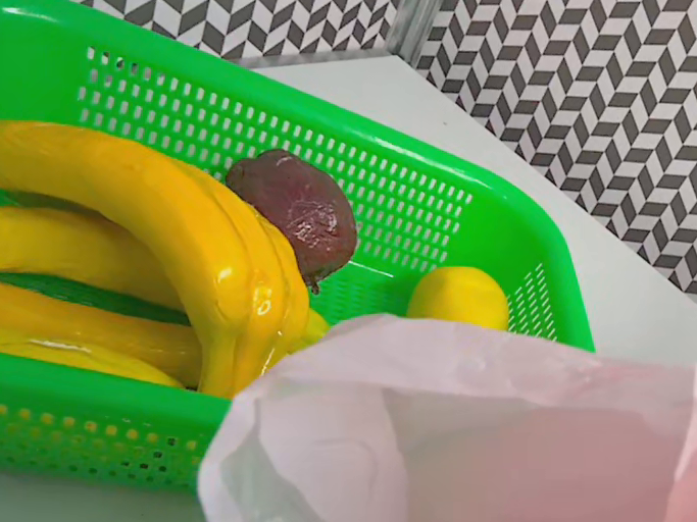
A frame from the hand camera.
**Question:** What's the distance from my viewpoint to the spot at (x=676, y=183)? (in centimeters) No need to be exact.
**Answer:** 73

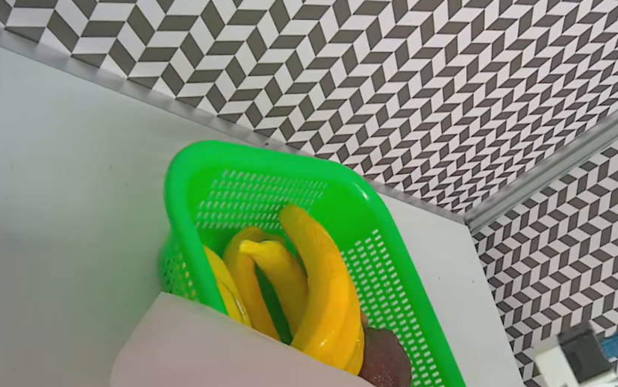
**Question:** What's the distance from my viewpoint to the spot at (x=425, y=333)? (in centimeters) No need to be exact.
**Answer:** 50

